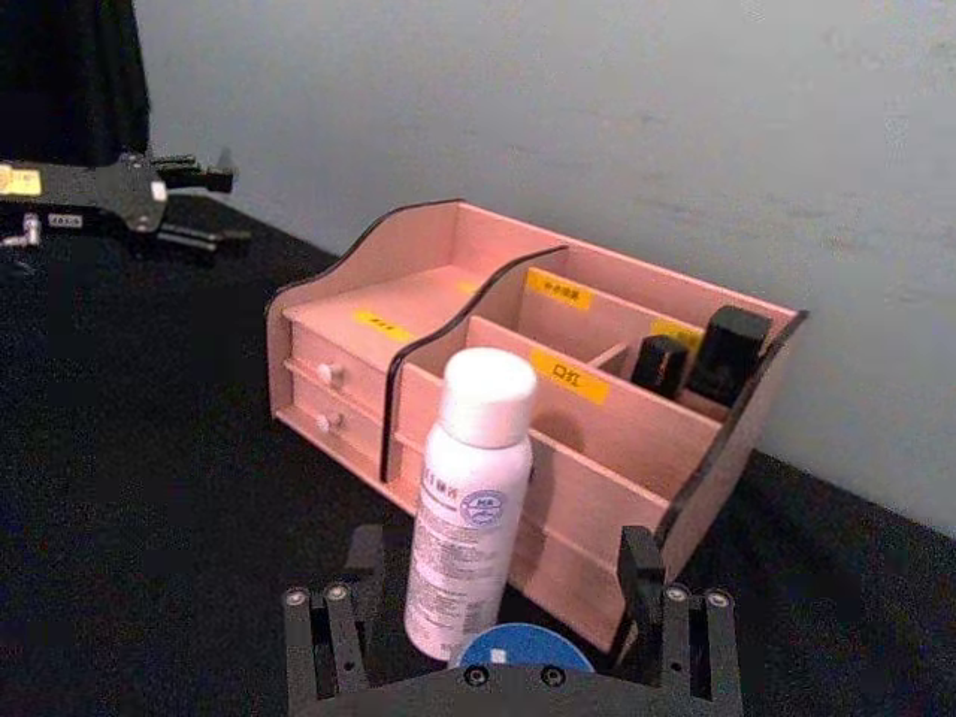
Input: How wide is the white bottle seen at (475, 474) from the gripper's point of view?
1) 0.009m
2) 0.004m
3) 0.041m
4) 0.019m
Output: 3
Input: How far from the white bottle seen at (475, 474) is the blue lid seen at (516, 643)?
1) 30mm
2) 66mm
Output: 2
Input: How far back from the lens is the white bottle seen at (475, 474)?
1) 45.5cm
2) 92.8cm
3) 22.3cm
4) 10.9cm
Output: 3
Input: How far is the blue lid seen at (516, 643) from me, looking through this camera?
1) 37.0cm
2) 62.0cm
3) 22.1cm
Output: 3
